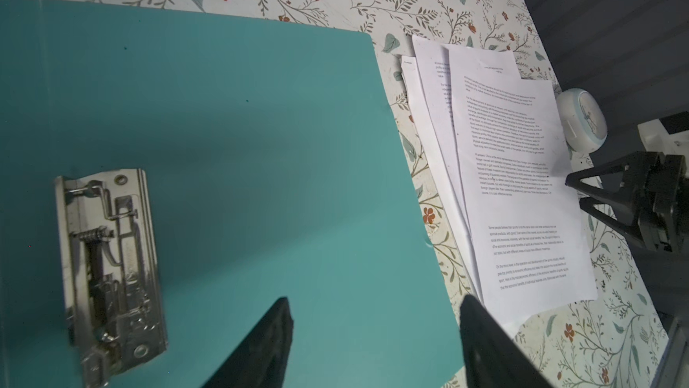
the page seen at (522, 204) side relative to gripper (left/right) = right
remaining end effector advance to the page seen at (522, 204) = 21.8 centimetres
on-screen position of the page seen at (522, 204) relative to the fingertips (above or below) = above
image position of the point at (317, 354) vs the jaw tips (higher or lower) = lower
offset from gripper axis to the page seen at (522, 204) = 19.4 centimetres right; 11.3 centimetres down
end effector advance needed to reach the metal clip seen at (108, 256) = 4.4 centimetres
